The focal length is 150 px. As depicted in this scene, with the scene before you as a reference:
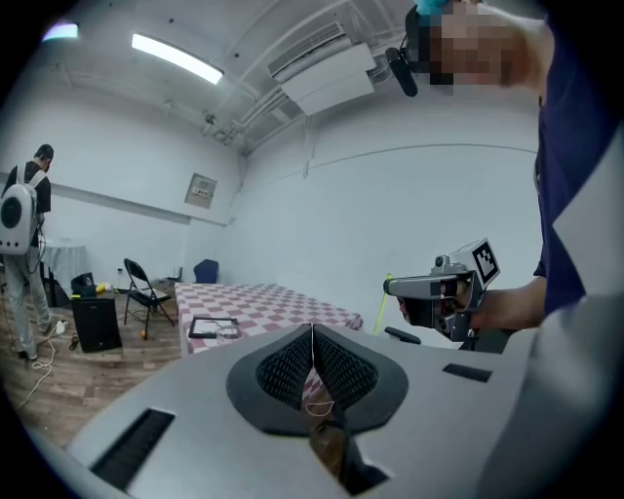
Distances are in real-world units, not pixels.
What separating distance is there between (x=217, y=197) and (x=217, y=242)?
86.4 cm

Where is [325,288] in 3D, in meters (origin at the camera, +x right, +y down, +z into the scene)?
(0.117, 0.333, 1.251)

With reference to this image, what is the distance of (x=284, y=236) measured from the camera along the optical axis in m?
1.643

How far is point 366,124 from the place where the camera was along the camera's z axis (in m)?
1.208

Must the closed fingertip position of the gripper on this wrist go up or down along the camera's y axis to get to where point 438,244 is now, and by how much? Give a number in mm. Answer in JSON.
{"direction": "up", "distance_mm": 97}

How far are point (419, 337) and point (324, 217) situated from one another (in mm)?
1219

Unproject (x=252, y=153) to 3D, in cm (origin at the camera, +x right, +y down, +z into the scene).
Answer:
(-122.0, -199.8, 256.9)

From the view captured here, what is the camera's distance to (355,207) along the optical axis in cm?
118.5

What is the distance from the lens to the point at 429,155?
2.775 feet

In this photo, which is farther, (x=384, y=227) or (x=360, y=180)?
(x=360, y=180)

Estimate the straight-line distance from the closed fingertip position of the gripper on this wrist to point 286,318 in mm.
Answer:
771

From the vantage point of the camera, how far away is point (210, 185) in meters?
2.285

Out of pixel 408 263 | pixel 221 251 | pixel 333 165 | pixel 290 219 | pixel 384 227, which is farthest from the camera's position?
pixel 221 251

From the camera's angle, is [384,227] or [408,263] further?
[384,227]

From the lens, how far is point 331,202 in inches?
52.68

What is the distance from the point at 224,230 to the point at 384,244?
278.0cm

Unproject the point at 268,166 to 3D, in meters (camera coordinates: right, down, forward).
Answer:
(-0.692, -1.365, 2.125)

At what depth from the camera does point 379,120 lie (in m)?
1.119

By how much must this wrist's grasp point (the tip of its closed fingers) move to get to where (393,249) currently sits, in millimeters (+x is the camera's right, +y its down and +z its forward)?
(574, -66, 859)

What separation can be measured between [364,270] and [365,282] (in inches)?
3.50

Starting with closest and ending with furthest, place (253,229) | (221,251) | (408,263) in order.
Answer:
(408,263)
(253,229)
(221,251)

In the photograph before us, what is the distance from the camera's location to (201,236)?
2321mm

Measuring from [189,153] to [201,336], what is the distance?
9.935 feet

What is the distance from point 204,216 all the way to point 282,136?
1962 mm

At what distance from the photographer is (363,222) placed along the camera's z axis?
1130mm

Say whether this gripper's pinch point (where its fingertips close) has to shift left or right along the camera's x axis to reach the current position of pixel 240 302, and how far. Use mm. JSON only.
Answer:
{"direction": "left", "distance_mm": 473}

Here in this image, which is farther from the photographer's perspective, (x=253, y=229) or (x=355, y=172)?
(x=253, y=229)
